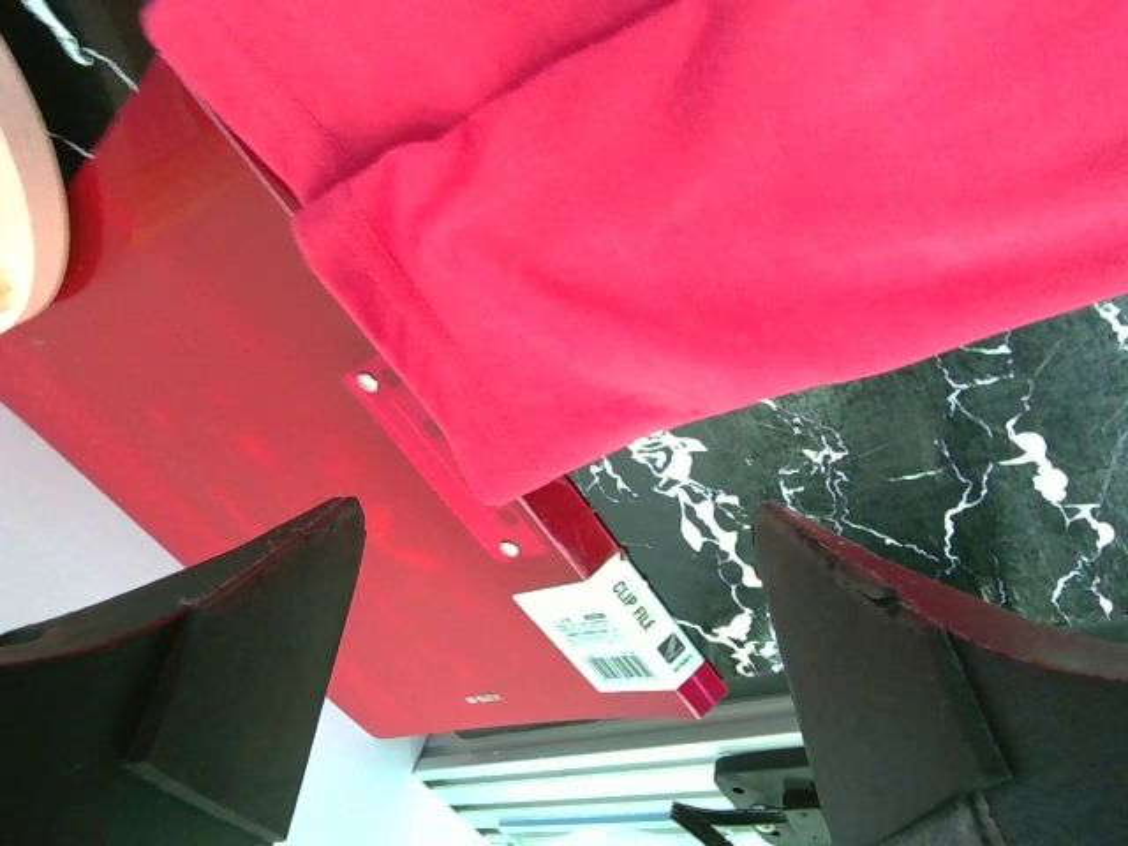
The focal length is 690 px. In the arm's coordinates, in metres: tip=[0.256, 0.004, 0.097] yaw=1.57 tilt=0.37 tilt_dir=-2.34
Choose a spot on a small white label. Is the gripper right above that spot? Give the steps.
Small white label: pixel (608, 624)
Spot straight below the gripper: (629, 354)
Error right in the image ≈ -0.001 m
Error up in the image ≈ -0.129 m
Image right, in the arm's axes = (cos(yaw), sin(yaw)) = (cos(1.57), sin(1.57)) = (0.001, 1.000)
Image up, in the arm's axes = (-sin(yaw), cos(yaw)) = (-1.000, 0.001)
Move = error right × image right + error up × image up = -0.001 × (0.001, 1.000) + (-0.129) × (-1.000, 0.001) = (0.129, -0.001) m
New position = tip + move = (0.256, 0.004) + (0.129, -0.001) = (0.385, 0.003) m
Distance to move = √(0.129² + (-0.001)²) = 0.129 m
Lined up (within 0.02 m)? 0.129 ≥ 0.02, so no
